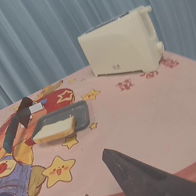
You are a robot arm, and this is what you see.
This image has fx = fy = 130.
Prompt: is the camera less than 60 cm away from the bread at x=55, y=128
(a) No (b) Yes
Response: (b)

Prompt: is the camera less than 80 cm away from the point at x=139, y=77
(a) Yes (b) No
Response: (a)

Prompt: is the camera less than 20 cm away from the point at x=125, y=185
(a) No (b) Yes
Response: (b)

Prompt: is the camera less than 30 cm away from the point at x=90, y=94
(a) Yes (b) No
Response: (b)

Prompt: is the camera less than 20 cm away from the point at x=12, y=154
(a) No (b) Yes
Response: (a)

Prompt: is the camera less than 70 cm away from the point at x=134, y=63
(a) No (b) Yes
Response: (b)

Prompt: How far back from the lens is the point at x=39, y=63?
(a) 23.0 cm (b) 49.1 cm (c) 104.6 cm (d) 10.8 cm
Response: (c)

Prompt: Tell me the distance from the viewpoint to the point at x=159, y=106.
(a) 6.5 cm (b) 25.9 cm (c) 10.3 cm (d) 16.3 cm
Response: (b)

